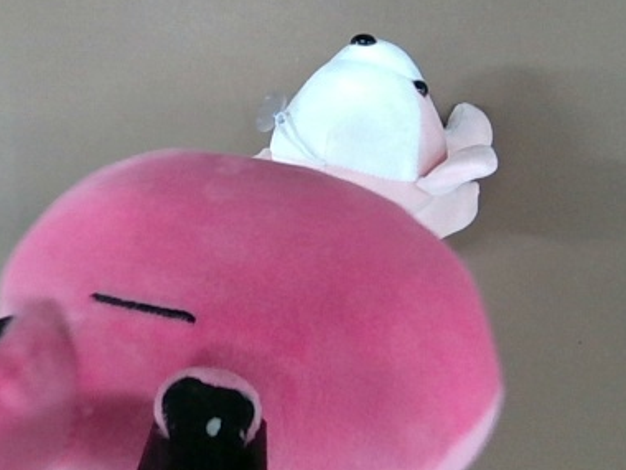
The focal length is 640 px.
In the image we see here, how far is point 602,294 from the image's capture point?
1.554ft

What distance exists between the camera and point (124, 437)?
0.543 feet

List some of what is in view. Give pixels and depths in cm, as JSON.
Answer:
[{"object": "big toy", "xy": [379, 126], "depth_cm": 35.6}]

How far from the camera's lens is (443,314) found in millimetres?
191

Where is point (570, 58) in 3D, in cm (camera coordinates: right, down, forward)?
(17.3, -12.0, 44.6)

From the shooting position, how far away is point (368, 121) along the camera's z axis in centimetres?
35.6

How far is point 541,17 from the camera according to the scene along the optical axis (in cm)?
44.8

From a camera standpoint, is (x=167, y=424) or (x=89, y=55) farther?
(x=89, y=55)

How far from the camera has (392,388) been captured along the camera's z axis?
0.176 m

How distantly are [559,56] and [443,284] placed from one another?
313 millimetres

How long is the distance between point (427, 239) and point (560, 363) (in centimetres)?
33.6

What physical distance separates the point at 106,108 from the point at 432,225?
37.0 centimetres

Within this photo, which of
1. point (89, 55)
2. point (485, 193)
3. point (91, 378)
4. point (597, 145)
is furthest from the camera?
point (89, 55)

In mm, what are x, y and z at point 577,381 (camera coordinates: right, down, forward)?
(195, 109, 496)

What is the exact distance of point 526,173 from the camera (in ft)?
1.563

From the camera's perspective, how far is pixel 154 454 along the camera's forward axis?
0.136m

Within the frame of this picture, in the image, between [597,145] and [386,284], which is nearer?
[386,284]

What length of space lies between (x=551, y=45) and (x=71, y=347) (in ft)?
1.290
